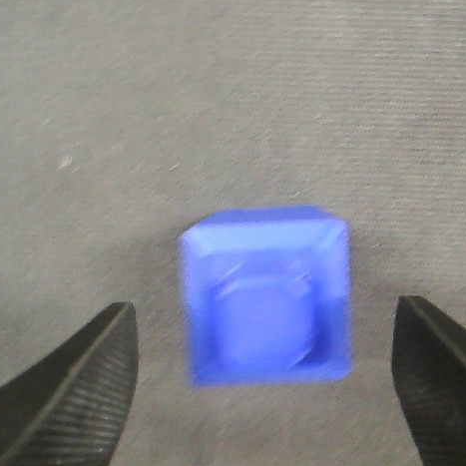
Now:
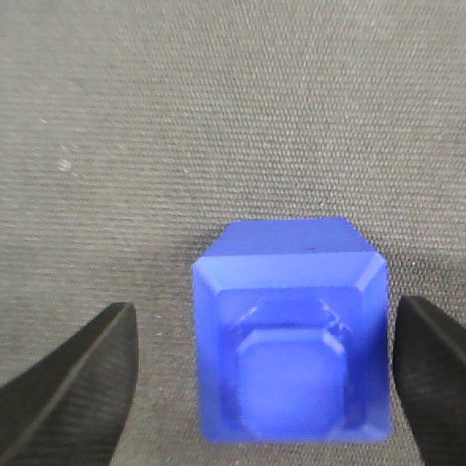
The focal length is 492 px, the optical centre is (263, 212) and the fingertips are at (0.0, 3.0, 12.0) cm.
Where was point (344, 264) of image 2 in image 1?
[313, 229]
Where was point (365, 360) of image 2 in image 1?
[330, 306]
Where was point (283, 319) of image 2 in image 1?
[261, 273]
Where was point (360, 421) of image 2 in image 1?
[323, 359]
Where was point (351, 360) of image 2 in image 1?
[318, 307]
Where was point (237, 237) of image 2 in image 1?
[223, 216]
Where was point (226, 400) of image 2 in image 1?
[210, 346]
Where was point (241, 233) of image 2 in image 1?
[226, 214]
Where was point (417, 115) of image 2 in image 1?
[378, 114]
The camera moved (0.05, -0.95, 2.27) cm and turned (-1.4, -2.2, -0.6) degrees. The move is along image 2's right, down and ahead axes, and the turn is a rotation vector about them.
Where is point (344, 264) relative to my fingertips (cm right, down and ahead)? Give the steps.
Match in image 1: (313, 229)
Lens distortion: small
Without the rotation = (313, 229) rotated by (1.4, 2.2, 0.6) degrees = (332, 218)
Disparity in y = 218 - 264 = -46 px
Pixels from centre = 218 - 212 = 6 px
Depth = (focal length * move down - pixels from centre * move ahead) / disparity = (492 * (-0.95) - 6 * 2.27) / (-46) = (-467.4 - 13.62) / (-46) = -481.02 / (-46) = 10.5 cm
Right of the camera = (x - centre x) * depth / focal length = (344 - 263) * 10.5 / 492 = 1.7 cm
Down from the camera = (y - centre y) * depth / focal length = (264 - 212) * 10.5 / 492 = 1.1 cm
Offset = (right, down, depth) - fingertips = (1.7, 1.1, 10.5) - (0.0, 3.0, 12.0) = (1.7, -1.9, -1.5) cm
Between the fingers? no
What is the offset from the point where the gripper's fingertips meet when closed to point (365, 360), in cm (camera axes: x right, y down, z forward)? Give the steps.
Match in image 1: (330, 306)
Lens distortion: small
Without the rotation = (330, 306) rotated by (1.4, 2.2, 0.6) degrees = (348, 295)
Disparity in y = 295 - 360 = -65 px
Pixels from centre = 295 - 212 = 83 px
Depth = (focal length * move down - pixels from centre * move ahead) / disparity = (492 * (-0.95) - 83 * 2.27) / (-65) = (-467.4 - 188.41) / (-65) = -655.81 / (-65) = 10.1 cm
Right of the camera = (x - centre x) * depth / focal length = (365 - 263) * 10.1 / 492 = 2.1 cm
Down from the camera = (y - centre y) * depth / focal length = (360 - 212) * 10.1 / 492 = 3.0 cm
Offset = (right, down, depth) - fingertips = (2.1, 3.0, 10.1) - (0.0, 3.0, 12.0) = (2.1, 0.0, -1.9) cm
Between the fingers? maybe
